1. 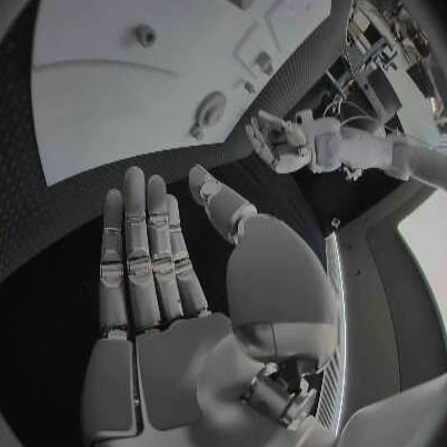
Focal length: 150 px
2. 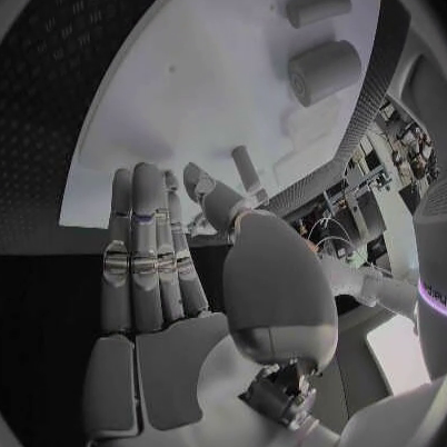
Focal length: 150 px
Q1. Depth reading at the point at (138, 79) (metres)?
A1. 0.058 meters

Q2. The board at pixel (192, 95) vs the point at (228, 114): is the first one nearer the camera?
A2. Yes

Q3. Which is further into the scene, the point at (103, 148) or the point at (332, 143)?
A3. The point at (332, 143)

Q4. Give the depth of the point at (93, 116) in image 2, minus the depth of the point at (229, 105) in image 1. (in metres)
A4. -0.205 meters

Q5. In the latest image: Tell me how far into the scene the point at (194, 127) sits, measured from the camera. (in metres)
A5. 0.107 meters

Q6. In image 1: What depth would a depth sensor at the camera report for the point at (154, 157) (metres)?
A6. 0.232 meters

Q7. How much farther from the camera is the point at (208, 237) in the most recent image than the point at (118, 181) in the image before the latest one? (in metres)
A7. 0.298 meters

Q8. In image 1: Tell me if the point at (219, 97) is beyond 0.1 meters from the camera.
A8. Yes

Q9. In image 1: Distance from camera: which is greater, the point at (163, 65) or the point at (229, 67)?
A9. The point at (229, 67)

